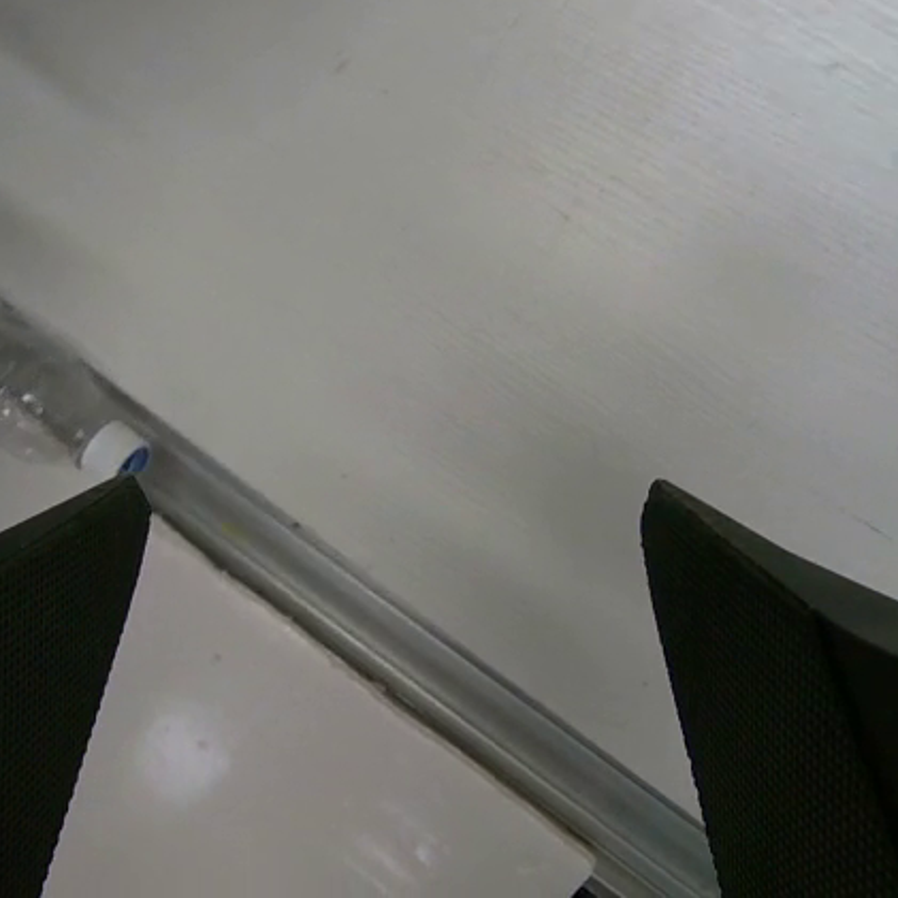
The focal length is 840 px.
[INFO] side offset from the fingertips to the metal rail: right 110 mm
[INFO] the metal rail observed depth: 391 mm
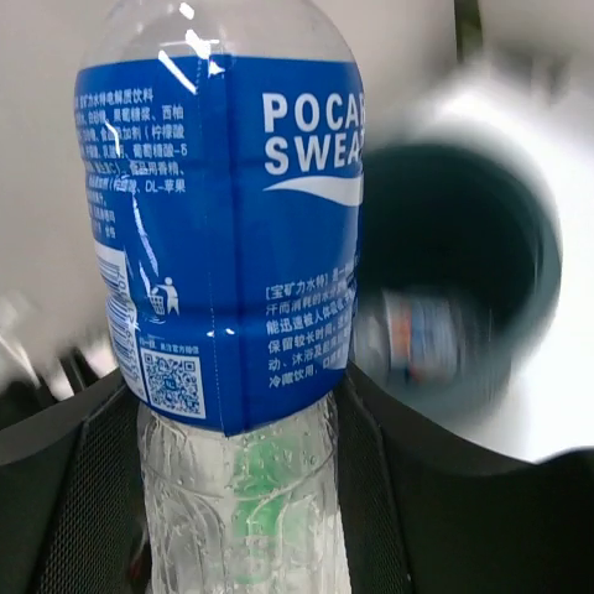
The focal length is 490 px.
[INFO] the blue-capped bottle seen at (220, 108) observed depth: 72 mm
